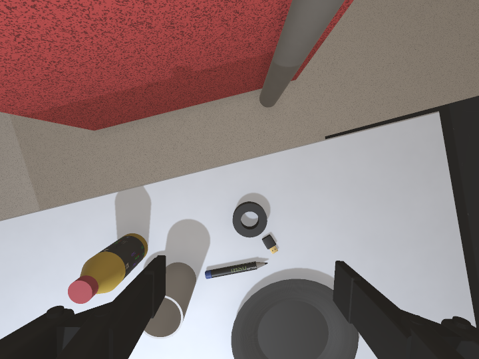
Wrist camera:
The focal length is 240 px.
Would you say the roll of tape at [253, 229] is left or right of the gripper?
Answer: right
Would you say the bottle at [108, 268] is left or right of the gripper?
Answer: left
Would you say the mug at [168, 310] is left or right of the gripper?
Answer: left
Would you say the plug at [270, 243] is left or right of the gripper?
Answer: right
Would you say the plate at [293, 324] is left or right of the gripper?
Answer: right
